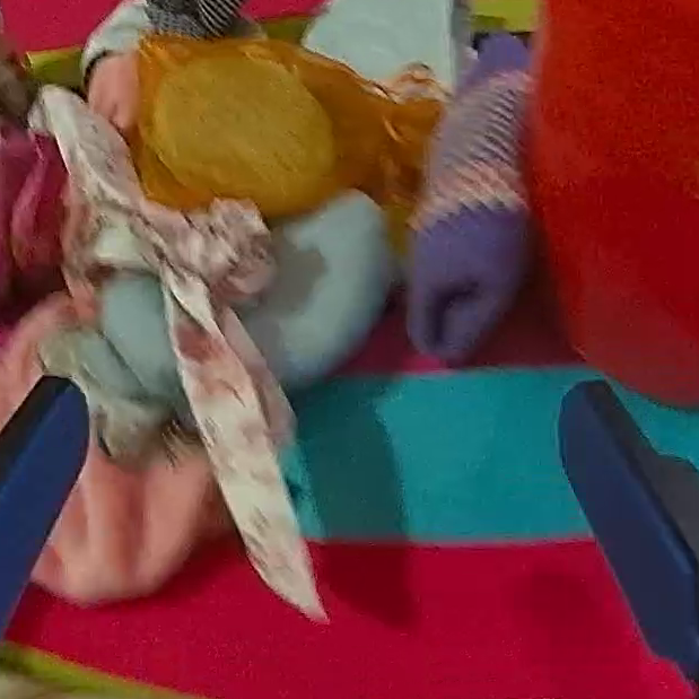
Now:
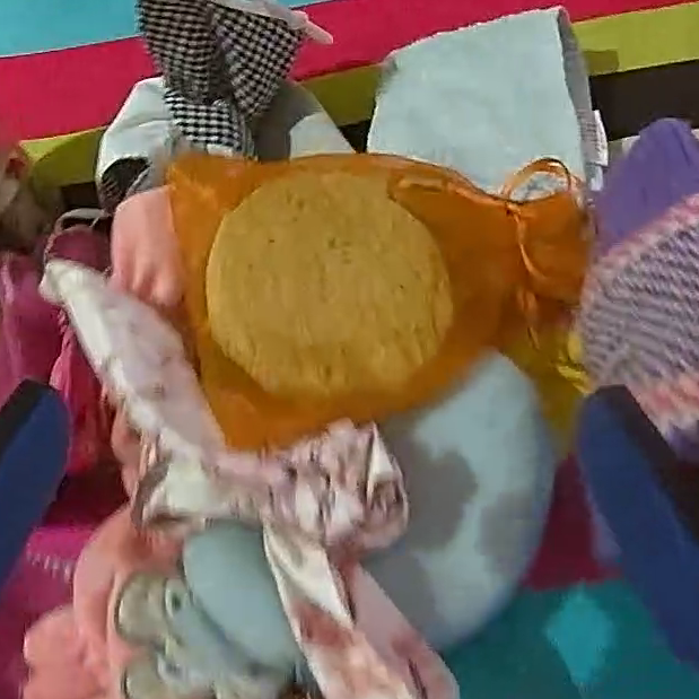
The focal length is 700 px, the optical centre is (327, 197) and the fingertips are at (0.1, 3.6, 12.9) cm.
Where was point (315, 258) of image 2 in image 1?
[234, 107]
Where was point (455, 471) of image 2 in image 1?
[313, 260]
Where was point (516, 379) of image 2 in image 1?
[369, 207]
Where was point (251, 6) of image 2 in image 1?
out of view
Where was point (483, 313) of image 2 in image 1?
[354, 167]
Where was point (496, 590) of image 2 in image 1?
[333, 347]
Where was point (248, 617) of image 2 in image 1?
[142, 341]
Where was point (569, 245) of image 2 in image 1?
[427, 129]
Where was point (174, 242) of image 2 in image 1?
[135, 86]
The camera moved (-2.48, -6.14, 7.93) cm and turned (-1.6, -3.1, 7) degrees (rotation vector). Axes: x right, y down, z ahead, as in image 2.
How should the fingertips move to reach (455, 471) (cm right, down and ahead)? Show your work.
Same point in image 1: (313, 260)
Lens distortion: too large to triangulate
Depth ≈ 18.5 cm
Right of the camera ≈ 3.6 cm
Down from the camera ≈ 7.8 cm
Offset = (right, down, depth) - fingertips = (3.6, 7.8, 18.5) - (0.1, 3.6, 12.9) = (3.5, 4.2, 5.6) cm
Between the fingers? no
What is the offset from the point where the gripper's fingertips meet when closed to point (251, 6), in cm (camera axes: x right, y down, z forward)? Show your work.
Same point in image 1: out of view, so can't triangulate
Depth ≈ 27.5 cm
Right of the camera ≈ -3.1 cm
Down from the camera ≈ -7.8 cm
Offset = (right, down, depth) - fingertips = (-3.1, -7.8, 27.5) - (0.1, 3.6, 12.9) = (-3.2, -11.4, 14.6) cm
Between the fingers? no
